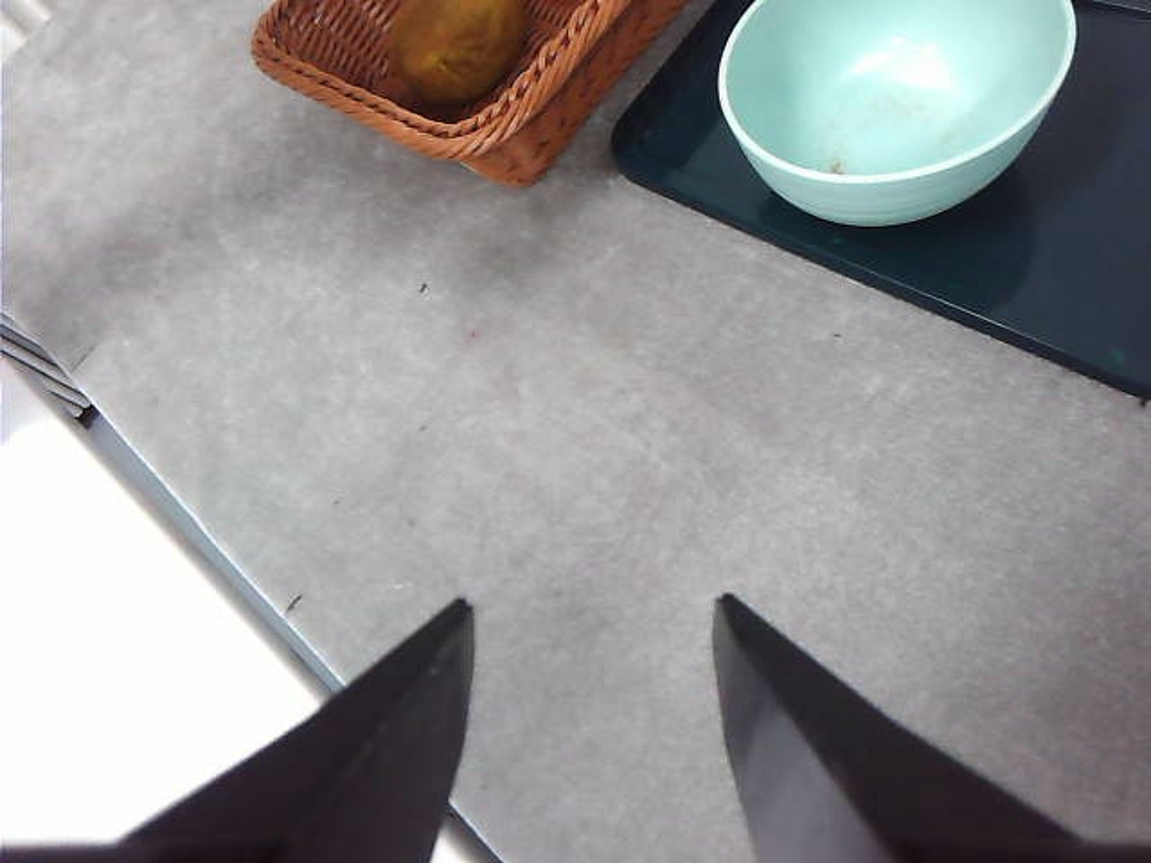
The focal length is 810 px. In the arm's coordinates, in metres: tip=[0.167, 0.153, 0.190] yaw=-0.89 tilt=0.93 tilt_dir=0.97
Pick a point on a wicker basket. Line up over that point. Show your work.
Wicker basket: pixel (321, 45)
Where the gripper would land: (773, 761)
Gap right in the picture ≈ -0.199 m
Gap up in the picture ≈ 0.363 m
Picture right, in the arm's axes = (cos(yaw), sin(yaw)) = (cos(-0.89), sin(-0.89)) = (0.629, -0.777)
Picture up, in the arm's axes = (-sin(yaw), cos(yaw)) = (0.777, 0.629)
Move = gap right * picture right + gap up * picture up = -0.199 * (0.629, -0.777) + 0.363 * (0.777, 0.629) = (0.157, 0.383) m
Goal = tip + move = (0.167, 0.153) + (0.157, 0.383) = (0.324, 0.536) m
Distance to move = sqrt(0.157^2 + 0.383^2) = 0.414 m
Lined up already (within 0.02 m)? 0.414 >= 0.02, so no
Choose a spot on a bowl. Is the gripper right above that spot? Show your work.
Bowl: pixel (876, 112)
Where the gripper would land: (773, 761)
Gap right in the picture ≈ 0.071 m
Gap up in the picture ≈ 0.255 m
Picture right, in the arm's axes = (cos(yaw), sin(yaw)) = (cos(-0.89), sin(-0.89)) = (0.629, -0.777)
Picture up, in the arm's axes = (-sin(yaw), cos(yaw)) = (0.777, 0.629)
Move = gap right * picture right + gap up * picture up = 0.071 * (0.629, -0.777) + 0.255 * (0.777, 0.629) = (0.243, 0.105) m
Goal = tip + move = (0.167, 0.153) + (0.243, 0.105) = (0.410, 0.258) m
Distance to move = sqrt(0.243^2 + 0.105^2) = 0.265 m
Lined up (within 0.02 m)? 0.265 >= 0.02, so no
